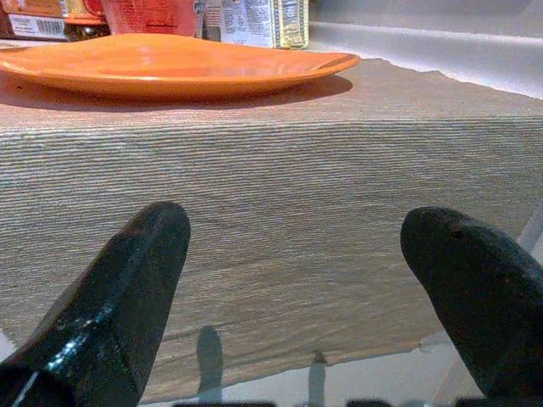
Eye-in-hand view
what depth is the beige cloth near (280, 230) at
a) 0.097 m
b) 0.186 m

b

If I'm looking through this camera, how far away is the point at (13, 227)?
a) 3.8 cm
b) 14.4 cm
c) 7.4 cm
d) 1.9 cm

b

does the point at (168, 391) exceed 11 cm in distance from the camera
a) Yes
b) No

a

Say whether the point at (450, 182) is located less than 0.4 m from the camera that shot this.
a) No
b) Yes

b

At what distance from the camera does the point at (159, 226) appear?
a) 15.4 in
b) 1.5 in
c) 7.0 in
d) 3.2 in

d

